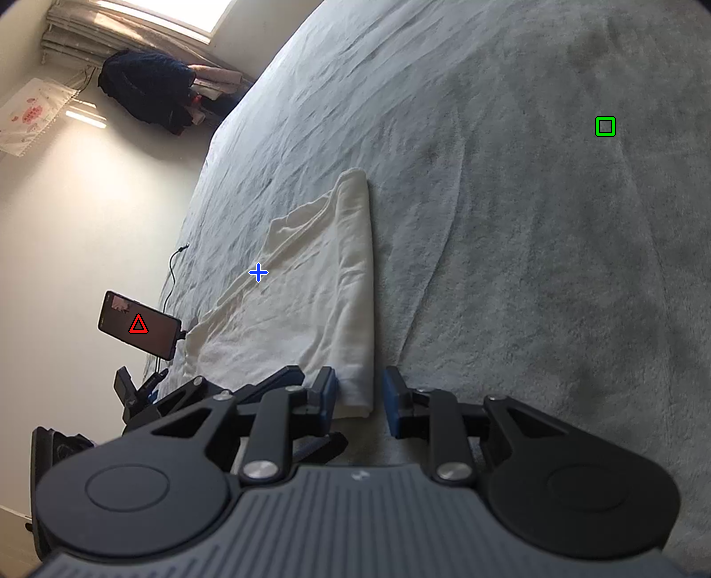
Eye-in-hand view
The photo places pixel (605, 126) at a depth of 0.097 metres.
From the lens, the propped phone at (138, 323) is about 0.484 metres away.
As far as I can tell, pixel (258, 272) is 0.306 metres from the camera.
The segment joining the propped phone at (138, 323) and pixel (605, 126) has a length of 0.634 metres.
